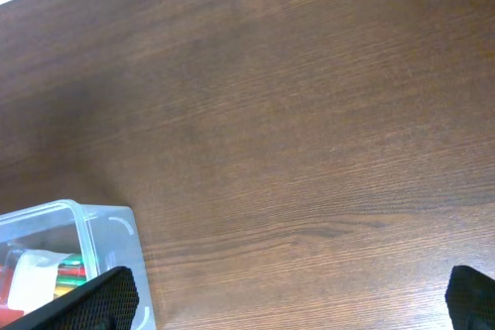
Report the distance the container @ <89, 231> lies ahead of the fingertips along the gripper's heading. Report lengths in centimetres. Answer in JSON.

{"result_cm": 18.2}

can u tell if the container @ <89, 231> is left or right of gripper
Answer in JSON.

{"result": "left"}

